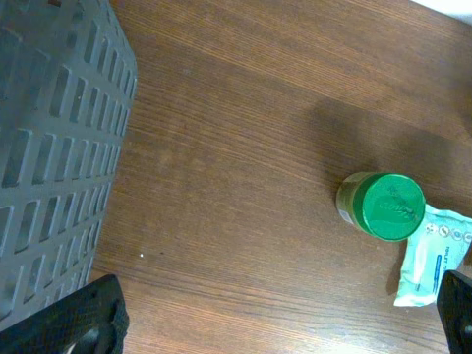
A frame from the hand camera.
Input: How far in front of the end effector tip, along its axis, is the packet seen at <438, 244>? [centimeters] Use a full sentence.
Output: The remaining forward travel before the fingers are even with the packet seen at <438, 244> is 23.9 cm.
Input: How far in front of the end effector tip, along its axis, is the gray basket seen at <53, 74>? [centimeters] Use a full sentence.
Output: The remaining forward travel before the fingers are even with the gray basket seen at <53, 74> is 9.7 cm.
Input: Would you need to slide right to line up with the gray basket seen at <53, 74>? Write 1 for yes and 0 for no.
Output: 0
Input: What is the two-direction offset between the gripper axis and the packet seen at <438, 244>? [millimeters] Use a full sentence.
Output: To center the packet seen at <438, 244> on the tool axis, the gripper moves 187 mm right and 169 mm down.
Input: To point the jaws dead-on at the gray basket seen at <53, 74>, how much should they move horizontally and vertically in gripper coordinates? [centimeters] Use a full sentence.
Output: To line the gripper up with the gray basket seen at <53, 74> in its own frame, it should move 11.7 cm left and 4.9 cm up.
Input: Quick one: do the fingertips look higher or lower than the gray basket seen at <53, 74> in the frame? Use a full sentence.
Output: In the frame, the fingertips appear lower than the gray basket seen at <53, 74>.
